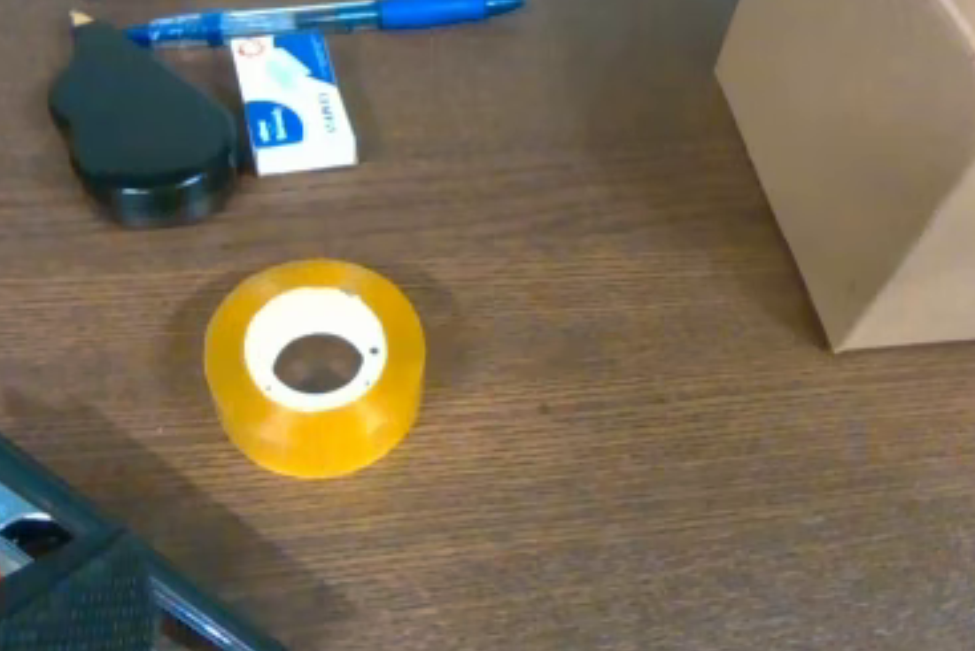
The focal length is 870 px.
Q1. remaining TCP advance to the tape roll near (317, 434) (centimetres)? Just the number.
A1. 9.7

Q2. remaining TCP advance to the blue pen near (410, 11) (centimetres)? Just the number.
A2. 25.7

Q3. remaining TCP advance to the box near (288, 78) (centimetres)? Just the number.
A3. 20.5

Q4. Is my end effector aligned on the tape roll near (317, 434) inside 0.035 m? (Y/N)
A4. N

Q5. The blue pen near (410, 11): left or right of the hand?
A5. left

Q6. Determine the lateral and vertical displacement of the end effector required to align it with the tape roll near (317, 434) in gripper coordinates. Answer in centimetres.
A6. 6.3 to the left, 5.6 down

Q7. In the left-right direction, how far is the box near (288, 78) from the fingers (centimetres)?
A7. 9.4 to the left

